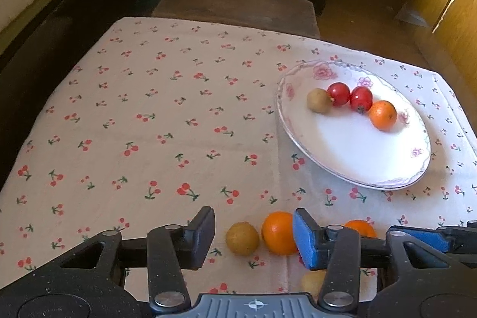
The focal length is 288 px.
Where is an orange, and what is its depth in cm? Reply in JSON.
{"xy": [279, 233], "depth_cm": 20.7}
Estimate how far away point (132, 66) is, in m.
0.321
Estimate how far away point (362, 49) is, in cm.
93.5
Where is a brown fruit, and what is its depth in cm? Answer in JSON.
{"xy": [242, 238], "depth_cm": 20.6}
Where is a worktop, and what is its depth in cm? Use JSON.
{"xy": [164, 134], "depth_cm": 26.9}
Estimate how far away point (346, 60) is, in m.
0.409
